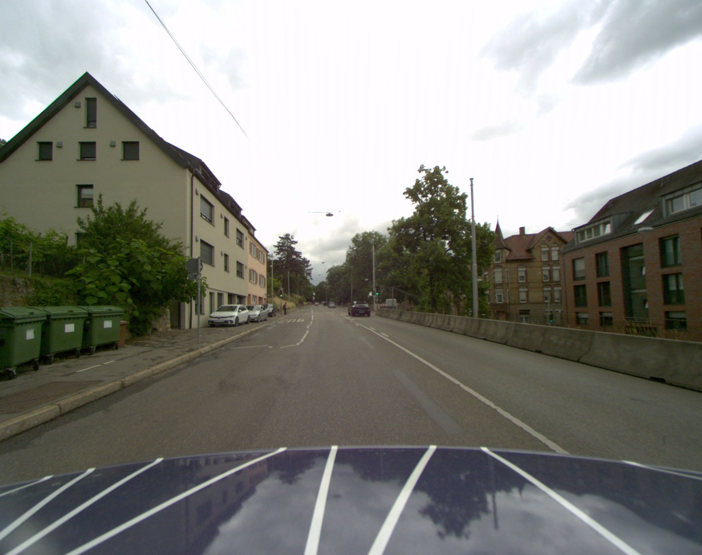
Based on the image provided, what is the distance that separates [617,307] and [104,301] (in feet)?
119

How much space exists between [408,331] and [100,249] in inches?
520

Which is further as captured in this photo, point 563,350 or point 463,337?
point 463,337

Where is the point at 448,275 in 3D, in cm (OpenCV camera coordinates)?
(869, -12, 2688)

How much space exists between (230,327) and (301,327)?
15.5ft

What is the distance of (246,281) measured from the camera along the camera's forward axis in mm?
27594

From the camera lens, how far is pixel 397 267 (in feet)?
150

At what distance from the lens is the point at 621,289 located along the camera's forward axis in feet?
87.4

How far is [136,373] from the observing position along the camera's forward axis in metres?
6.51

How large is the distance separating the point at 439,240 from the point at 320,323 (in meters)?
10.5

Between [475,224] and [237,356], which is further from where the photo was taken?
[475,224]

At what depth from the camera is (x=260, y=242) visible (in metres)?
33.4

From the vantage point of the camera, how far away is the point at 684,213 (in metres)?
22.1

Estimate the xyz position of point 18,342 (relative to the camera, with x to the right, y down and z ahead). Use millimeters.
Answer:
(-6820, 1314, 5502)

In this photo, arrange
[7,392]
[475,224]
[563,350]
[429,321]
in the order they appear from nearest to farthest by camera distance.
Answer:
[7,392]
[563,350]
[429,321]
[475,224]

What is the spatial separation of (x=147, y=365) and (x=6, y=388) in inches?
96.4

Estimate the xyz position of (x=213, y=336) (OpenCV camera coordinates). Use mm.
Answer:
(-6630, 2826, 13497)

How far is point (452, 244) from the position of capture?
22974 millimetres

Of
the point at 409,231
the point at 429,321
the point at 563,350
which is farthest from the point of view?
the point at 409,231

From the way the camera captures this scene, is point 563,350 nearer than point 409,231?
Yes

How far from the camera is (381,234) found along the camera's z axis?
5467cm

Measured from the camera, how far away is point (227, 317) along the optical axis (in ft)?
57.6

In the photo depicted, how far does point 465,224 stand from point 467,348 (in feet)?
54.1
